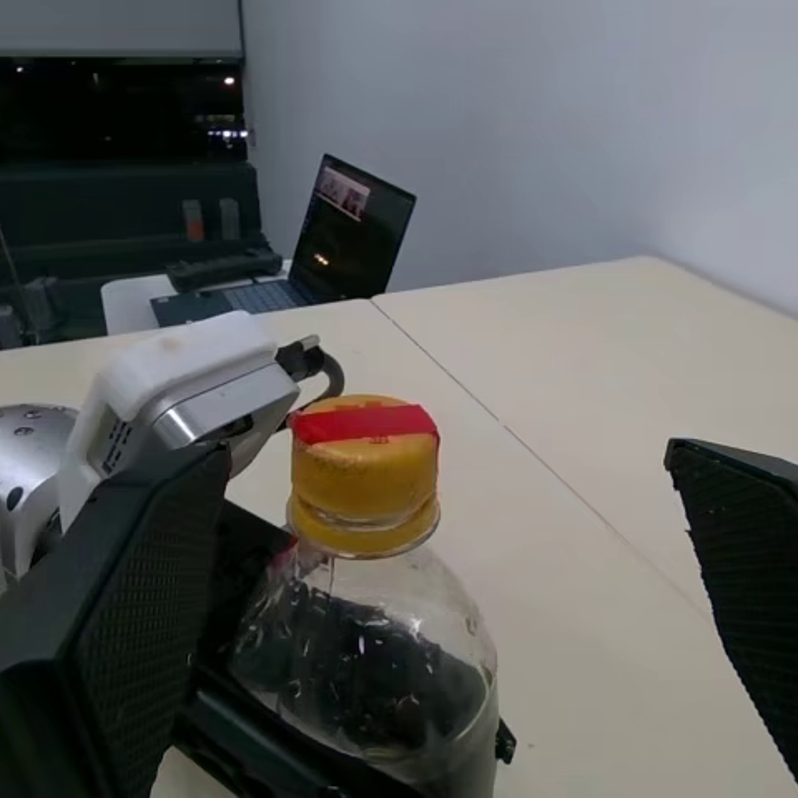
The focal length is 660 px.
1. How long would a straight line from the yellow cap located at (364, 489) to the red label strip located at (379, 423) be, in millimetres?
13 millimetres
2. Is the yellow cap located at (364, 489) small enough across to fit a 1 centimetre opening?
nope
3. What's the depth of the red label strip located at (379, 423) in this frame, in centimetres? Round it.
11 centimetres
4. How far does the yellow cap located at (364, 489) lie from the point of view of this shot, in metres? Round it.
0.11 metres
